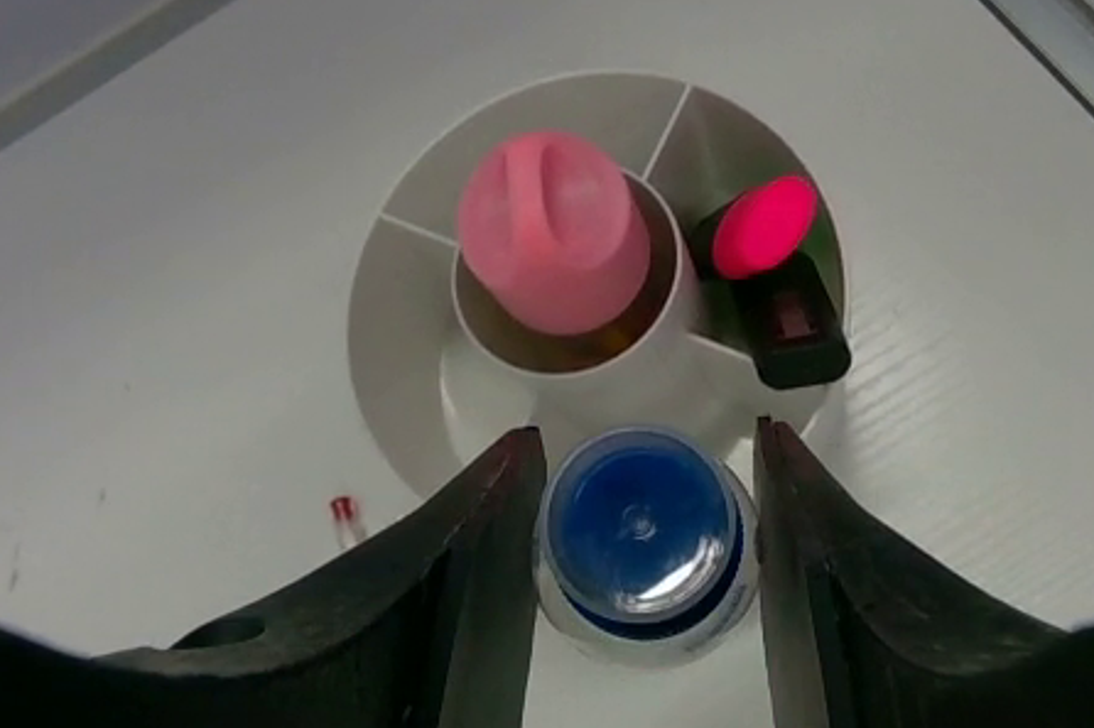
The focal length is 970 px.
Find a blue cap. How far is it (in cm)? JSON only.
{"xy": [643, 528], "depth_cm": 14.3}
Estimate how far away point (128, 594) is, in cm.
36.6
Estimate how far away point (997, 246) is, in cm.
36.1
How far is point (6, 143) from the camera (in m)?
0.45
